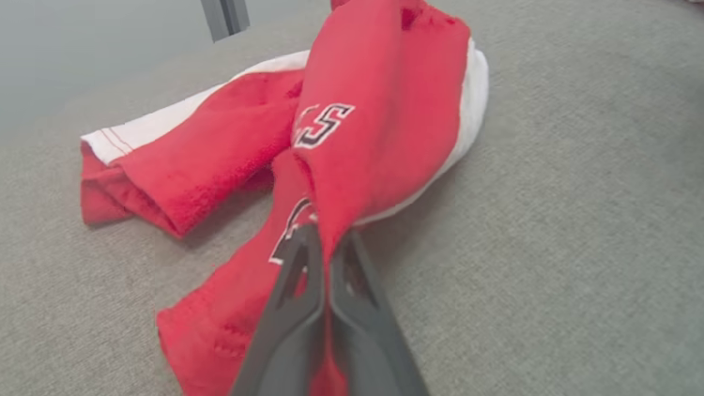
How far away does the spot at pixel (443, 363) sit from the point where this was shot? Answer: 169 millimetres from the camera.
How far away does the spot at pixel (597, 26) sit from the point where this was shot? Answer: 347 millimetres from the camera.
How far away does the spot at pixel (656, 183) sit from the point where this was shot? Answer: 228 millimetres from the camera.
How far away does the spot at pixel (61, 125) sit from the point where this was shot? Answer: 315 millimetres from the camera.
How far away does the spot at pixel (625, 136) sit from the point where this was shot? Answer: 253 millimetres from the camera.
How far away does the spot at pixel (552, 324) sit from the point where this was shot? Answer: 179 millimetres from the camera.
